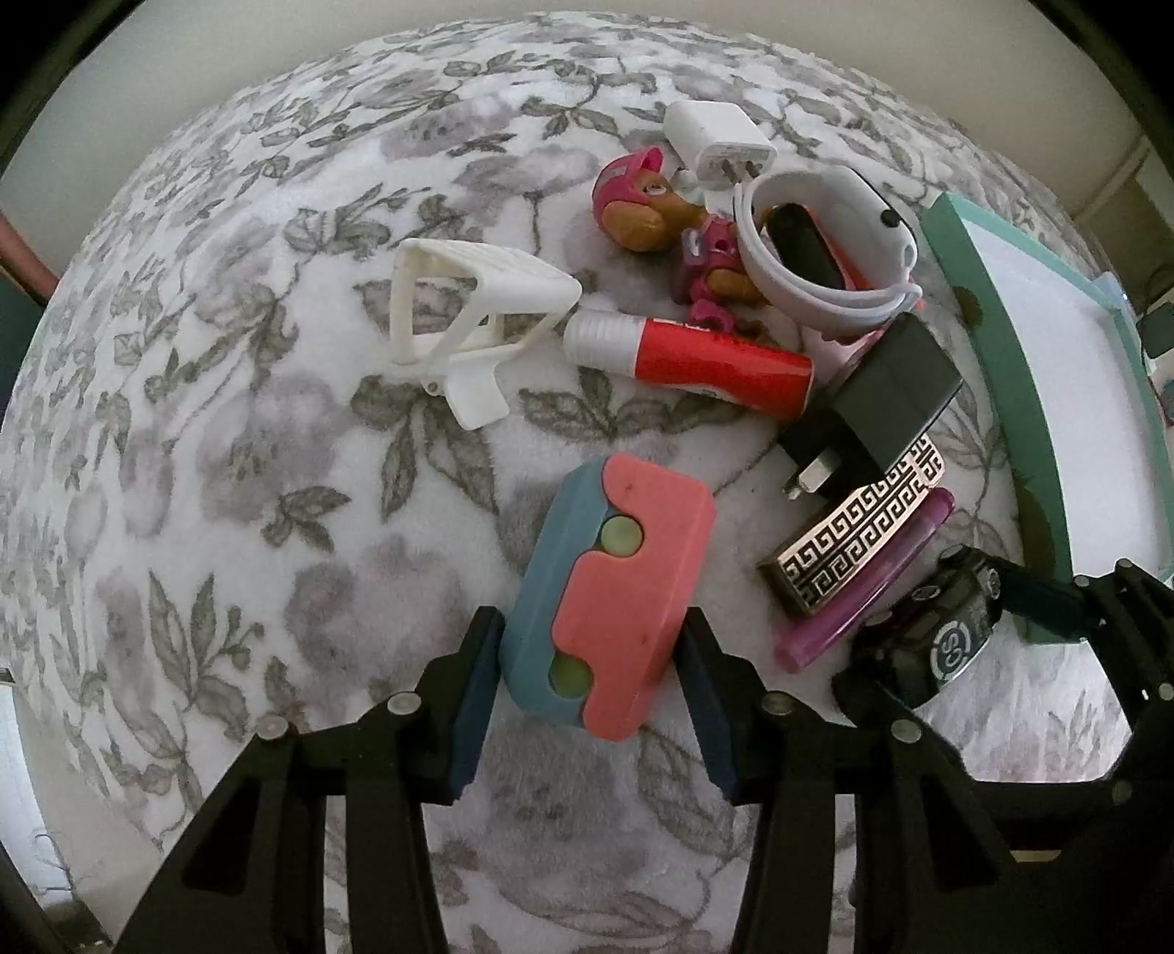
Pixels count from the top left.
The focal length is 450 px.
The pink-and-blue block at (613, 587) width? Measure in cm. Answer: 4.0 centimetres.
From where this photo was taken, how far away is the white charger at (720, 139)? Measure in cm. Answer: 13.8 centimetres.
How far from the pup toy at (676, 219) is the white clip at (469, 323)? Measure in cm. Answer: 8.2 centimetres.
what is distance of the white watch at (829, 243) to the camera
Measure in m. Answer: 0.113 metres.
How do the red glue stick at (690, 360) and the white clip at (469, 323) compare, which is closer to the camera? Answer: The white clip.
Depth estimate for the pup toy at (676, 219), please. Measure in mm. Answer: 125 millimetres.
